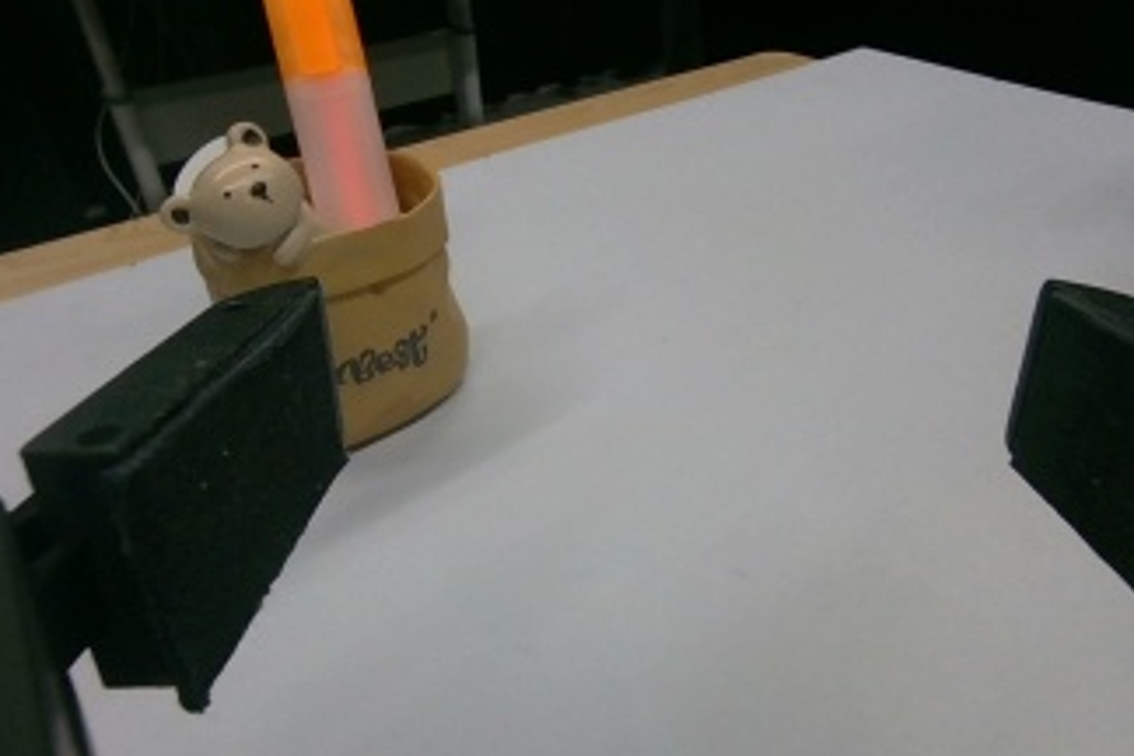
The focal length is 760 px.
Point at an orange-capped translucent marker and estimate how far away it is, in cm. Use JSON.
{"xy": [306, 1], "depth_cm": 23.8}
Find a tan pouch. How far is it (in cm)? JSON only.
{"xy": [400, 334], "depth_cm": 24.3}
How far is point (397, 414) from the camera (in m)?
0.256
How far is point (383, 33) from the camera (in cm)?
207.6
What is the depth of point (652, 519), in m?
0.231
